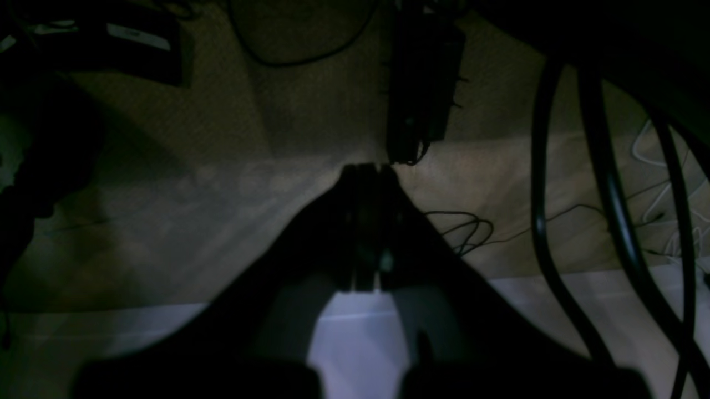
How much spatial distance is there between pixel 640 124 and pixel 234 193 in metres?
1.03

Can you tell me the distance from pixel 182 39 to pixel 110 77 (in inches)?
6.79

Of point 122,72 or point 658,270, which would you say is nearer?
point 122,72

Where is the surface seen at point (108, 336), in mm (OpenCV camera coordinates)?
(-905, 478, 1064)

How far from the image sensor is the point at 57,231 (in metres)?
0.87

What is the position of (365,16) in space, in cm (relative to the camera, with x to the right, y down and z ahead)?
(0.8, -31.4, 50.7)

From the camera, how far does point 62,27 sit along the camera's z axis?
461 millimetres

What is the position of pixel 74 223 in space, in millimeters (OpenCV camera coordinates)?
(-819, 58, 849)

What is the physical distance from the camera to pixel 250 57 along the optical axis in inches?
21.55

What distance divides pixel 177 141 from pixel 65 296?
98.1 cm

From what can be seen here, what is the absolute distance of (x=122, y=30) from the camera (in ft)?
1.55

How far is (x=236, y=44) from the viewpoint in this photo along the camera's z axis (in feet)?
1.74

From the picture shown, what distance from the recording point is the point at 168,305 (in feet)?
3.79

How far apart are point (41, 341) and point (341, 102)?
1.37 meters

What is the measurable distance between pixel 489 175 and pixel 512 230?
0.27 metres

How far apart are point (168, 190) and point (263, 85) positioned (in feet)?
1.34

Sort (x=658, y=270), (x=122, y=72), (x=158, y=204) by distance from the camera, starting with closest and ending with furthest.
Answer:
(x=122, y=72)
(x=158, y=204)
(x=658, y=270)

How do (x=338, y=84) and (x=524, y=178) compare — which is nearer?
(x=338, y=84)

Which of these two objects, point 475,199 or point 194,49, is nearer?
point 194,49

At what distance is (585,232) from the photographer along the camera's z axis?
1013mm

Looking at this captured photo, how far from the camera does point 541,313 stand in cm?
111.9

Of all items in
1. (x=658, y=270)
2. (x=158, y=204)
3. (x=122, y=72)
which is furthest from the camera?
(x=658, y=270)

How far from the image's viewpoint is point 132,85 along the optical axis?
575 millimetres
